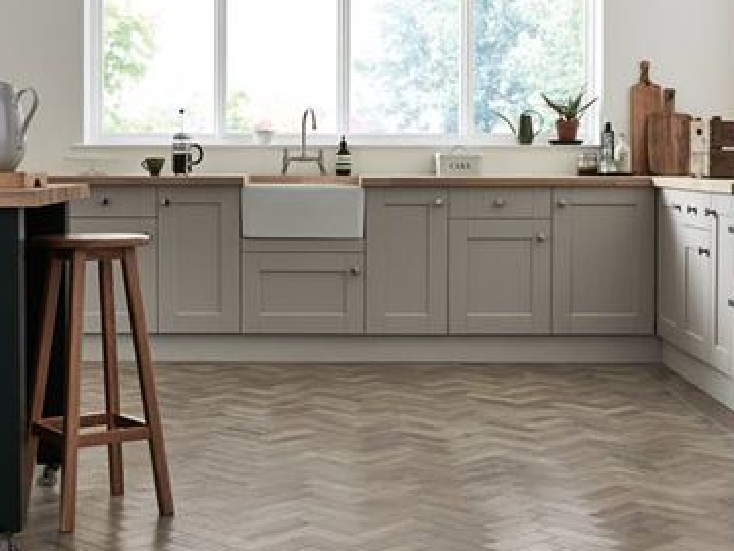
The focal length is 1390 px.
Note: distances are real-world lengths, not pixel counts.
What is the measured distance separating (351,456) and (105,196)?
2.60m

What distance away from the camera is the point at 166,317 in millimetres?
6594

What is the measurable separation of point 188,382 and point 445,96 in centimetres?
228

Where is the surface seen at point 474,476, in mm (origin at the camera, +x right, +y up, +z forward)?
(321, -603, 4195)

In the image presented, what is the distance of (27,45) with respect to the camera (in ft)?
23.6

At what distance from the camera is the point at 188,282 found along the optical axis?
21.6 ft

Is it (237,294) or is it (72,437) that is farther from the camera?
(237,294)

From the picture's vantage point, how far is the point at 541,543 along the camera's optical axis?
11.3 ft

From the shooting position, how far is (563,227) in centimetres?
657

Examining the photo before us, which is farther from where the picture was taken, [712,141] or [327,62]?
[327,62]

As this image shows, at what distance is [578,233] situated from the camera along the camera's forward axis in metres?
6.57

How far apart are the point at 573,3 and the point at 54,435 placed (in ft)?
15.1

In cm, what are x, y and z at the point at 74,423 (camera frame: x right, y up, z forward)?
(-75, -38, 354)

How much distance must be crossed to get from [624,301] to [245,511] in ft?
10.7

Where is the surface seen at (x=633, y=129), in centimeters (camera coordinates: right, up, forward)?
(137, 75, 714)

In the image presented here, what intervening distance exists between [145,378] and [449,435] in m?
1.41

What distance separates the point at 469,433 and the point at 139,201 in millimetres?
2399

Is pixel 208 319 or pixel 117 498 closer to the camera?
pixel 117 498

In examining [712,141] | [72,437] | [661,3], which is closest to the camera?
[72,437]

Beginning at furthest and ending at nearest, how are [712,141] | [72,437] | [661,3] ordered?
[661,3]
[712,141]
[72,437]

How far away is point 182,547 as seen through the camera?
3.39 m

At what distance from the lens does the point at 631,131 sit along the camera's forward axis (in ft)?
23.5

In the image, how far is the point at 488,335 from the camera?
6.70 metres
